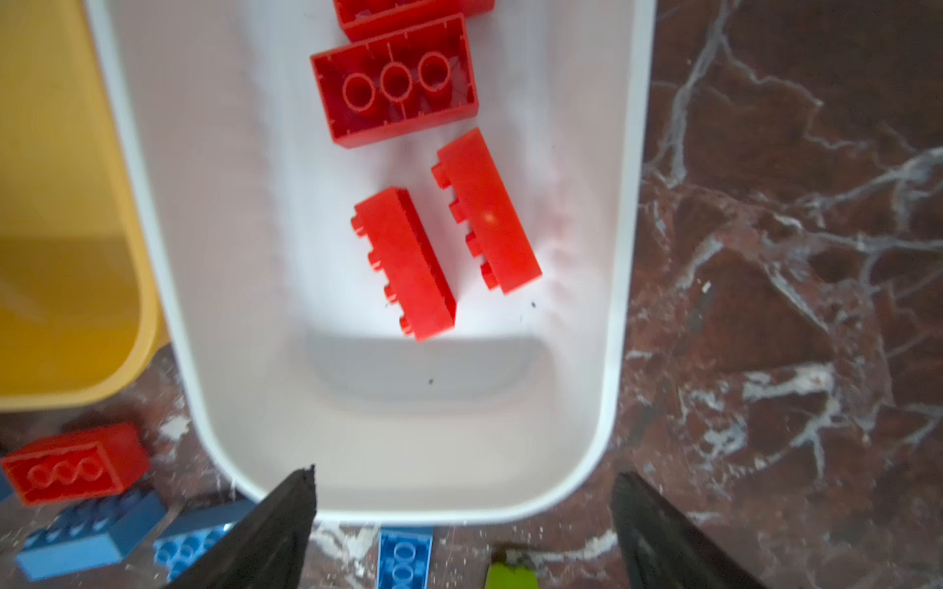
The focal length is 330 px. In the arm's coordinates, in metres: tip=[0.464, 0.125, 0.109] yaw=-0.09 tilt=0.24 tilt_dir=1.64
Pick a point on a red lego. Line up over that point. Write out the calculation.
Red lego: at (466, 170)
Where the gripper would land: (462, 349)
Offset right in the image ≈ 0.002 m
Offset up in the image ≈ 0.087 m
Image right, in the arm's axes = (cos(yaw), sin(yaw)) = (cos(-0.09), sin(-0.09)) = (0.996, -0.090)
Image up, in the arm's axes = (-sin(yaw), cos(yaw)) = (0.090, 0.996)
Move = offset right * image right + offset up * image up = 0.002 * (0.996, -0.090) + 0.087 * (0.090, 0.996) = (0.010, 0.086) m
Target = tip + move = (0.464, 0.125) + (0.010, 0.086) = (0.474, 0.211) m
Length of the move = sqrt(0.010^2 + 0.086^2) = 0.087 m
Already lined up (within 0.02 m)? 0.087 >= 0.02, so no
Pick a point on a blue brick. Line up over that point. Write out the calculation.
Blue brick: at (404, 543)
Where the gripper would land: (462, 349)
Offset right in the image ≈ -0.034 m
Offset up in the image ≈ -0.112 m
Image right, in the arm's axes = (cos(yaw), sin(yaw)) = (cos(-0.09), sin(-0.09)) = (0.996, -0.090)
Image up, in the arm's axes = (-sin(yaw), cos(yaw)) = (0.090, 0.996)
Move = offset right * image right + offset up * image up = -0.034 * (0.996, -0.090) + (-0.112) * (0.090, 0.996) = (-0.044, -0.108) m
Target = tip + move = (0.464, 0.125) + (-0.044, -0.108) = (0.420, 0.017) m
Length of the move = sqrt((-0.044)^2 + (-0.108)^2) = 0.117 m
Already lined up (within 0.02 m)? 0.117 >= 0.02, so no
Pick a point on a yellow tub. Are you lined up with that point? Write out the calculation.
Yellow tub: at (83, 332)
Where the gripper would land: (462, 349)
Offset right in the image ≈ -0.208 m
Offset up in the image ≈ 0.011 m
Image right, in the arm's axes = (cos(yaw), sin(yaw)) = (cos(-0.09), sin(-0.09)) = (0.996, -0.090)
Image up, in the arm's axes = (-sin(yaw), cos(yaw)) = (0.090, 0.996)
Move = offset right * image right + offset up * image up = -0.208 * (0.996, -0.090) + 0.011 * (0.090, 0.996) = (-0.206, 0.030) m
Target = tip + move = (0.464, 0.125) + (-0.206, 0.030) = (0.258, 0.155) m
Length of the move = sqrt((-0.206)^2 + 0.030^2) = 0.208 m
Lined up (within 0.02 m)? 0.208 >= 0.02, so no
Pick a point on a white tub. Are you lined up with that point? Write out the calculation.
White tub: at (463, 426)
Where the gripper would land: (462, 349)
Offset right in the image ≈ 0.001 m
Offset up in the image ≈ -0.035 m
Image right, in the arm's axes = (cos(yaw), sin(yaw)) = (cos(-0.09), sin(-0.09)) = (0.996, -0.090)
Image up, in the arm's axes = (-sin(yaw), cos(yaw)) = (0.090, 0.996)
Move = offset right * image right + offset up * image up = 0.001 * (0.996, -0.090) + (-0.035) * (0.090, 0.996) = (-0.002, -0.035) m
Target = tip + move = (0.464, 0.125) + (-0.002, -0.035) = (0.462, 0.090) m
Length of the move = sqrt((-0.002)^2 + (-0.035)^2) = 0.035 m
Lined up (within 0.02 m)? 0.035 >= 0.02, so no
